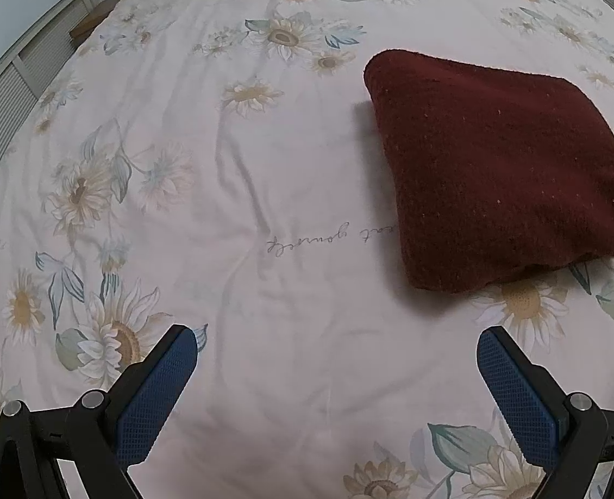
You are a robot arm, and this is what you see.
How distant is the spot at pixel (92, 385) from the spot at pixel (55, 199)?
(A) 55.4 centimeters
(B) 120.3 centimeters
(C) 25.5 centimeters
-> C
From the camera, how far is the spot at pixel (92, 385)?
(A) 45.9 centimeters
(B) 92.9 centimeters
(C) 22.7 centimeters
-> C
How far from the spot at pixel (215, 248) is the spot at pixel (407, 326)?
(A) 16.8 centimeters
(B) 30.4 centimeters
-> A
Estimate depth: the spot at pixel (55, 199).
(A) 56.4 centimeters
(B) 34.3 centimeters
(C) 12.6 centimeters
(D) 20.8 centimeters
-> B
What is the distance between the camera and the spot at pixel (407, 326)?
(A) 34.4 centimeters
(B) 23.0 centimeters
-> B
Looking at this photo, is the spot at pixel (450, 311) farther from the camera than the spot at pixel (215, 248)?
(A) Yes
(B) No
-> B
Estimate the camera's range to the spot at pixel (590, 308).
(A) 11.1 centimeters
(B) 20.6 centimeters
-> B
